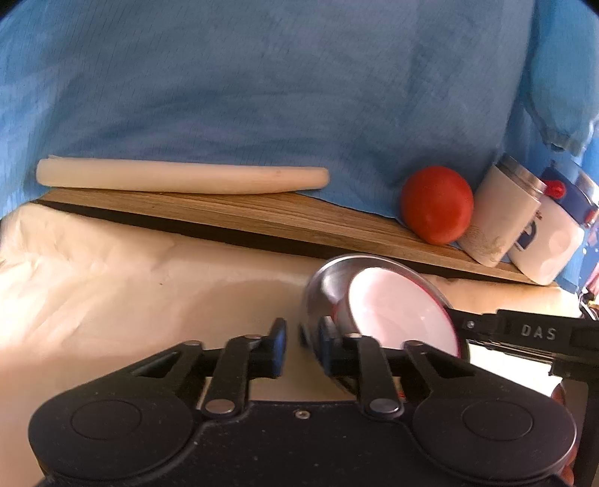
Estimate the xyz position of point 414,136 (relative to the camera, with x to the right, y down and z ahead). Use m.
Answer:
(0.099, -0.105, 0.217)

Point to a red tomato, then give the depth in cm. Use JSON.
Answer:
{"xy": [436, 204], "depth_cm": 21.0}

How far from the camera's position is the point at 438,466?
0.037 metres

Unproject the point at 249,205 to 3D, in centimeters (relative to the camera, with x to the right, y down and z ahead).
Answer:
(-3.7, -3.5, 19.4)

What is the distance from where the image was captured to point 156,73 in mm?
150

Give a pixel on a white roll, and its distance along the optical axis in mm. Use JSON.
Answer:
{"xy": [180, 180], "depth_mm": 170}

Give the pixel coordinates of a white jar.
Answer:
(550,240)

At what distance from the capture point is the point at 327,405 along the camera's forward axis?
0.060m

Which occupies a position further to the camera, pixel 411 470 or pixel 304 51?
pixel 304 51

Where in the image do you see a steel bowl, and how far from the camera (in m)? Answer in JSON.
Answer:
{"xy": [326, 289], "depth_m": 0.162}

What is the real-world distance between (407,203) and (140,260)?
229mm

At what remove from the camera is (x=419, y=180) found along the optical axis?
0.721ft

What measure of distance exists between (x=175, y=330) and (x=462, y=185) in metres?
0.254

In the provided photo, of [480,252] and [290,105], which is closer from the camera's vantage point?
[290,105]

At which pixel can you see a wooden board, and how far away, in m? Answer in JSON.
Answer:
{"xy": [225, 214], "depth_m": 0.183}

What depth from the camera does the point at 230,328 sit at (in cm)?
18.5

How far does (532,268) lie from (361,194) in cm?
23.6

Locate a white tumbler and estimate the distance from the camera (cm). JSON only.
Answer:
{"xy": [498, 221], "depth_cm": 21.6}

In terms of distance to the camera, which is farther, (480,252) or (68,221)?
(480,252)

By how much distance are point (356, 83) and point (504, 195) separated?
0.167 m

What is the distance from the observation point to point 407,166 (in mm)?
238

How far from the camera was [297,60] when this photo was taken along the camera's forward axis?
0.177 m

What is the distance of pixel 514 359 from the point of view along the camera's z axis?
0.238m
